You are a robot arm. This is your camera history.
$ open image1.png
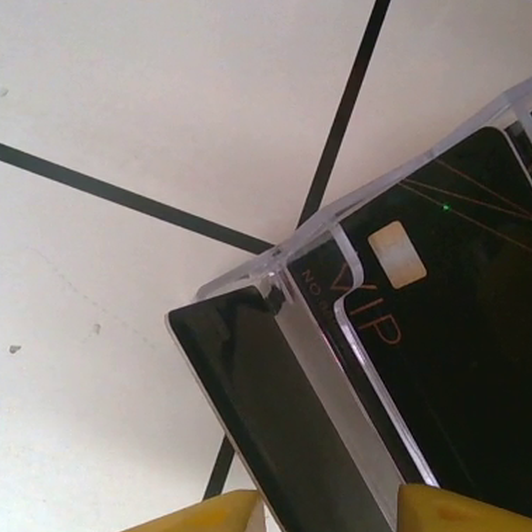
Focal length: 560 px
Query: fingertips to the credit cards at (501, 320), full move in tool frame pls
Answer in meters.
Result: 0.028 m right / 0.031 m up / 0.012 m forward
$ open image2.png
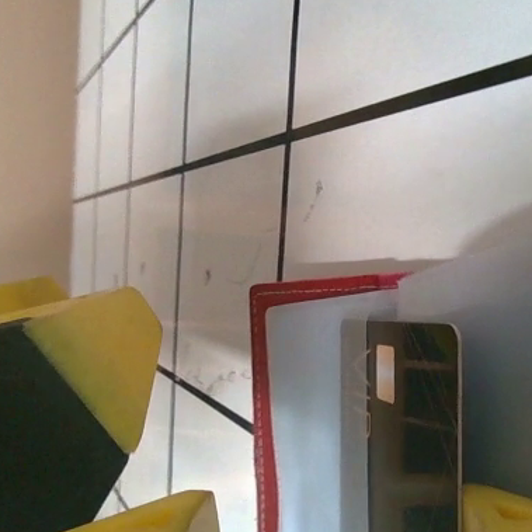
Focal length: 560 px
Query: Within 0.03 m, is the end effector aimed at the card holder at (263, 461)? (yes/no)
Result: no
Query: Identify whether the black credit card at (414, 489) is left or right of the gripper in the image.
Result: right
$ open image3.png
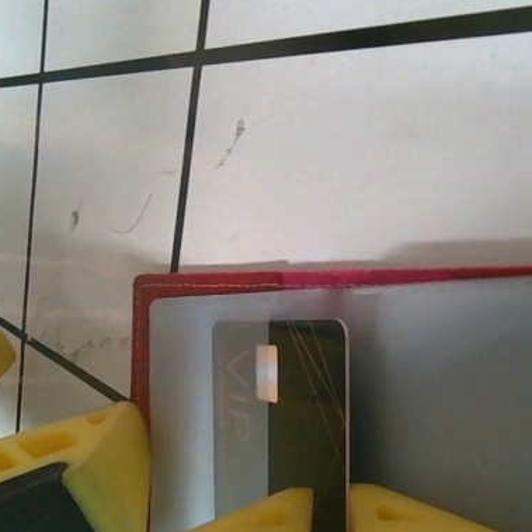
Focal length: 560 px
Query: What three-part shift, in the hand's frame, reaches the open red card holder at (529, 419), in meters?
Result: 0.029 m right / 0.023 m up / 0.003 m back
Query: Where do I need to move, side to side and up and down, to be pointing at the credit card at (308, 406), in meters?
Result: 0.004 m left / 0.011 m up
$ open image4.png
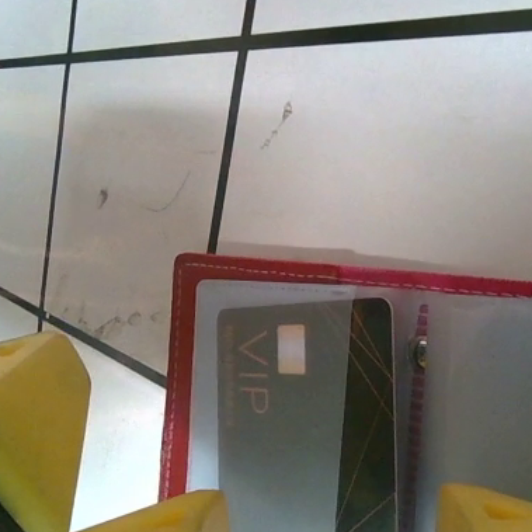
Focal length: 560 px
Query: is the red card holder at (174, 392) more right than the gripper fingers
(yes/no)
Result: no
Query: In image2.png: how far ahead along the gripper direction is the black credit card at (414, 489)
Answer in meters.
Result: 0.009 m
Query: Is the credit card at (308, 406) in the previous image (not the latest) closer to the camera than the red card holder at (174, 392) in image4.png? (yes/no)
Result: yes
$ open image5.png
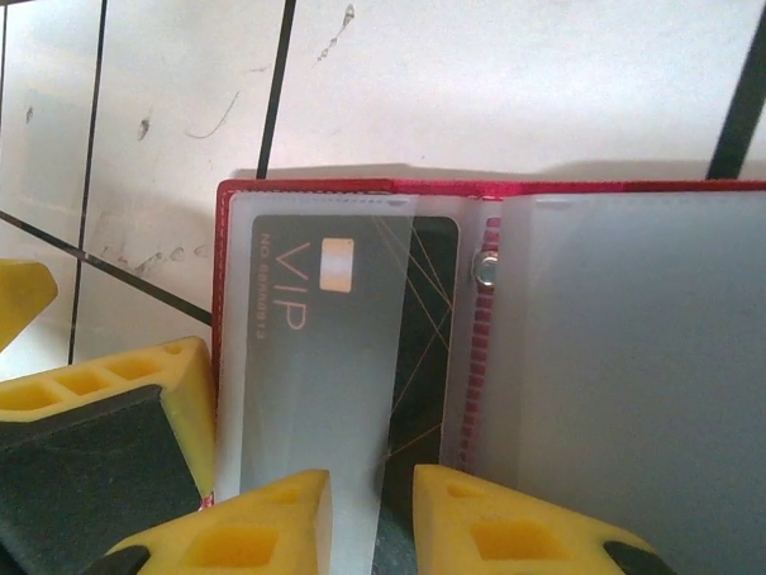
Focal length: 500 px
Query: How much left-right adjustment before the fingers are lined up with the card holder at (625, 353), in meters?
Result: 0.039 m right
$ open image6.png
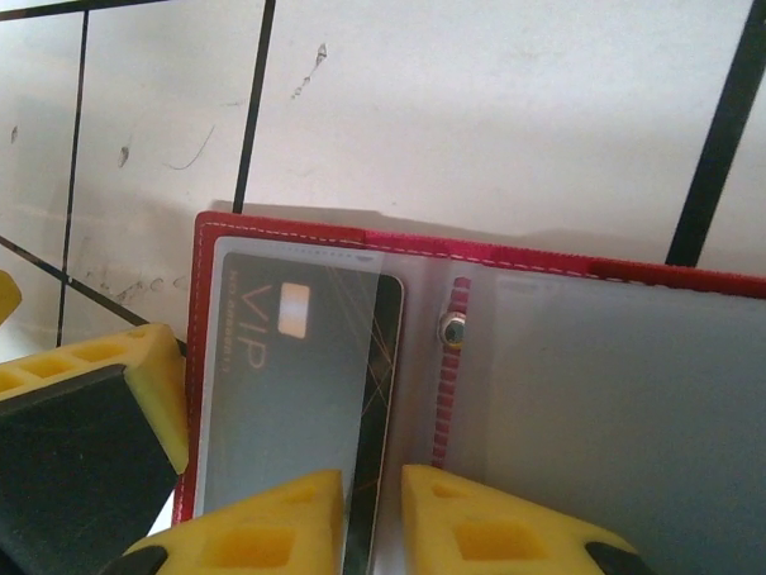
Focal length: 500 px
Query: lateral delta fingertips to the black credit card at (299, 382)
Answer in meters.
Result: 0.015 m left
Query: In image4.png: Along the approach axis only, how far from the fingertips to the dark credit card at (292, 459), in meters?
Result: 0.030 m
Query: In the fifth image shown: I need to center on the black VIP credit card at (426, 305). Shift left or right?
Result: right
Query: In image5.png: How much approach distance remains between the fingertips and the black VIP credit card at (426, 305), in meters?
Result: 0.018 m
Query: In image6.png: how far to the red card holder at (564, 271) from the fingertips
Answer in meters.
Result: 0.052 m
